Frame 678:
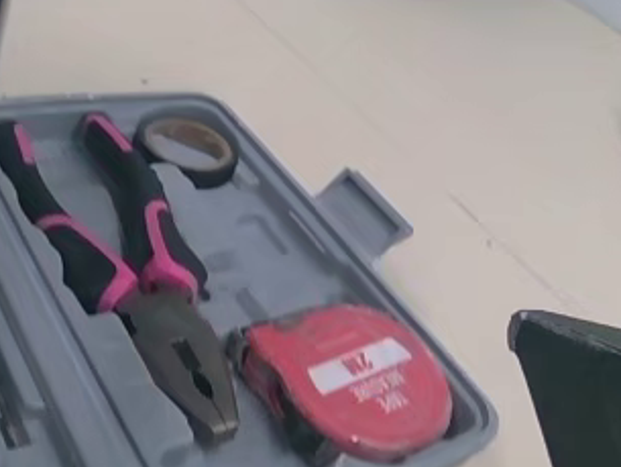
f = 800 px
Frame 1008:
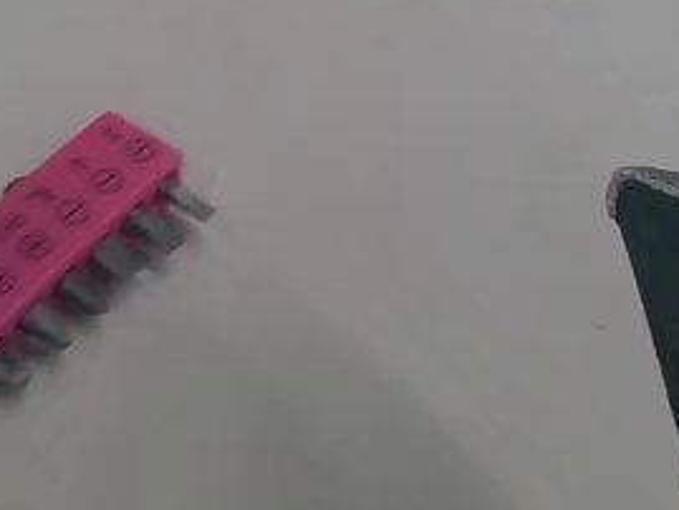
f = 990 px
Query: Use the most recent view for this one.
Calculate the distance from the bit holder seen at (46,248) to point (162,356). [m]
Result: 0.023 metres
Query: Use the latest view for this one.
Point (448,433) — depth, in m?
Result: 0.140 metres
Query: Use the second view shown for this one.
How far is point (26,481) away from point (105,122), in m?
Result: 0.058 metres
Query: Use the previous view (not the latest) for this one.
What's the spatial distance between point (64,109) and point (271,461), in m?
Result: 0.168 metres
